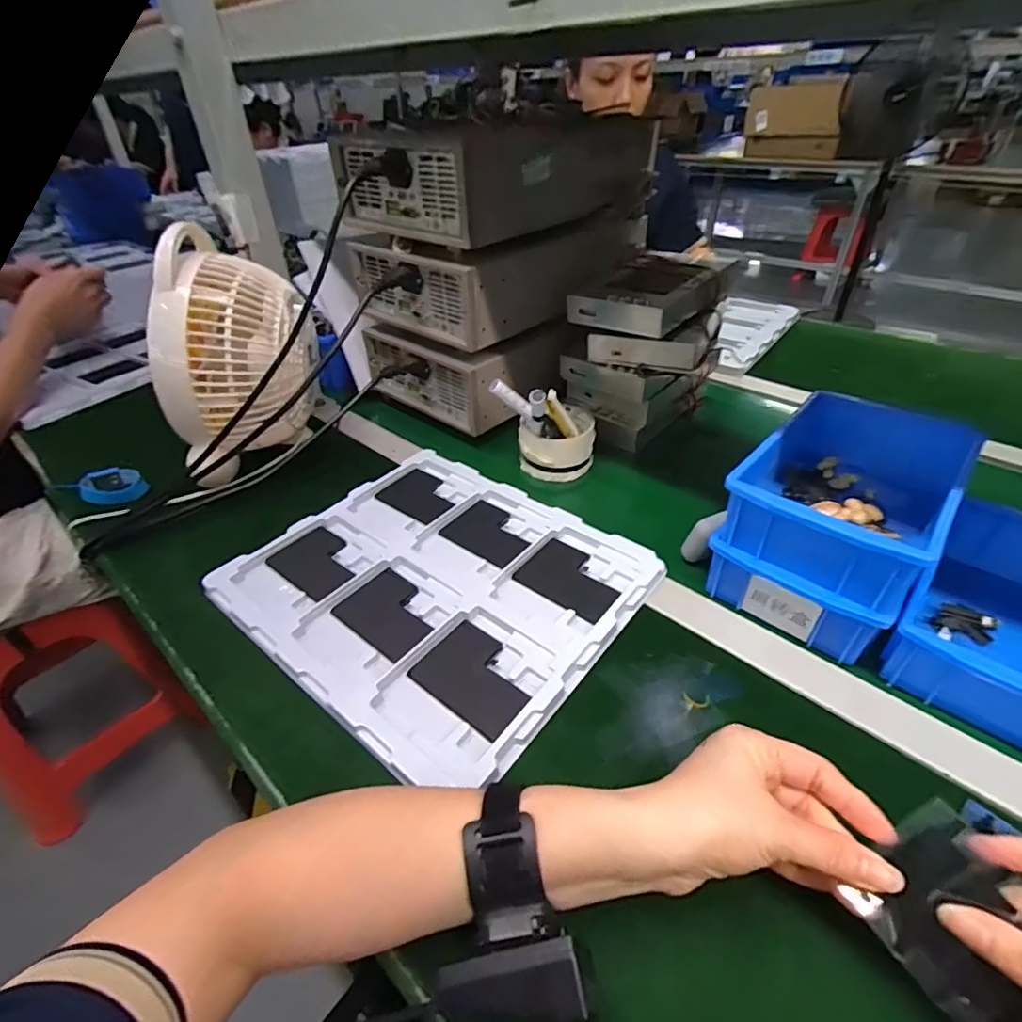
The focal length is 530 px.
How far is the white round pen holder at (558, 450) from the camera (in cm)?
61.8
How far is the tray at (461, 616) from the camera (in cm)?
47.8
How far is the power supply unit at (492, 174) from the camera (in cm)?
62.7
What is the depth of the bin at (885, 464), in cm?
43.0
